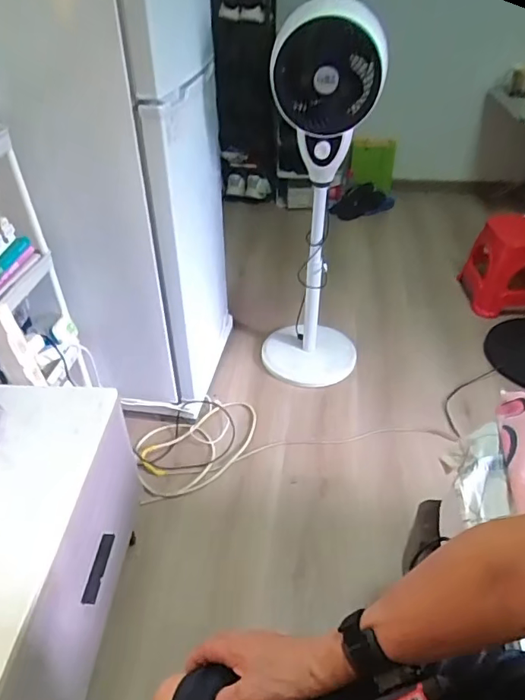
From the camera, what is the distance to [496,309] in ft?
6.04

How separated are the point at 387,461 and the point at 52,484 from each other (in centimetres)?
86.8

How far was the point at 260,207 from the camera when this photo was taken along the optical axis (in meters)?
2.71

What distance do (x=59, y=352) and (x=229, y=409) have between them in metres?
0.55

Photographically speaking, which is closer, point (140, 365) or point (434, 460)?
point (434, 460)

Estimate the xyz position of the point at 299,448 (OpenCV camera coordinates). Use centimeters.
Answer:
(10.0, 26.8, 135.6)

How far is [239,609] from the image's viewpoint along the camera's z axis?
3.473 ft

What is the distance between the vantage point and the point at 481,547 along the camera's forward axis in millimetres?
371

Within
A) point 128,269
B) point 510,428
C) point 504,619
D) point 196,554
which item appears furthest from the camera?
point 128,269

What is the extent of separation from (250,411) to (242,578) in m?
0.55

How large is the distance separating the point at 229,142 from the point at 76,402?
6.890 ft

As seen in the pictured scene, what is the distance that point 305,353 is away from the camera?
167.2 cm

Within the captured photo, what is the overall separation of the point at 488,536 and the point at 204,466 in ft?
3.35

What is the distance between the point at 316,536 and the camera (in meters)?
1.18

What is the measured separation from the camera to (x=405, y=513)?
4.077 feet

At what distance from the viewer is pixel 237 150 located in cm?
270.9

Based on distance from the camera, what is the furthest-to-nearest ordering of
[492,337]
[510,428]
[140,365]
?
[492,337]
[140,365]
[510,428]

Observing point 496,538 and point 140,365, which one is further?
point 140,365

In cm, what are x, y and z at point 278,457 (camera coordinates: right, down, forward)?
(4.4, 29.4, 137.5)

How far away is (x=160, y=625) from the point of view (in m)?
1.02

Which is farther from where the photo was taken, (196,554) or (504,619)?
(196,554)

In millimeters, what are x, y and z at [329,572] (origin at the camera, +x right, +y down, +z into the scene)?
(149, 496, 1107)

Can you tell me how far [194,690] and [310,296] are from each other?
1.24m
